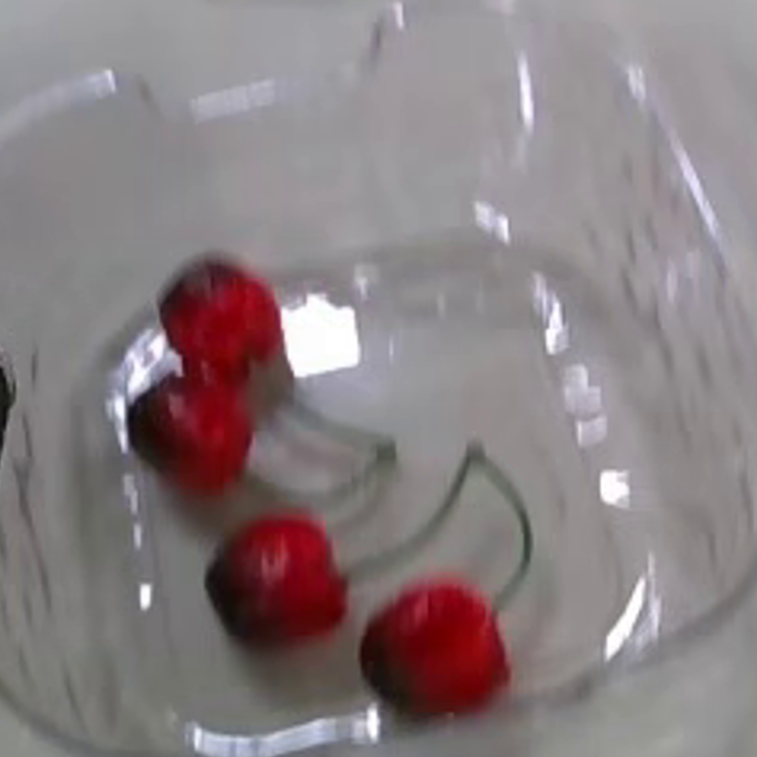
Going by the photo, to move the red cherry near (273, 582) to where the bowl near (471, 212) is, would you go right or left?
=> right
The bowl near (471, 212) is the goal: which vertical direction on screen gets the red cherry near (273, 582) there?
=> up
Is the width of the red cherry near (273, 582) small enough for fingers that open to 2.3 in?
=> yes
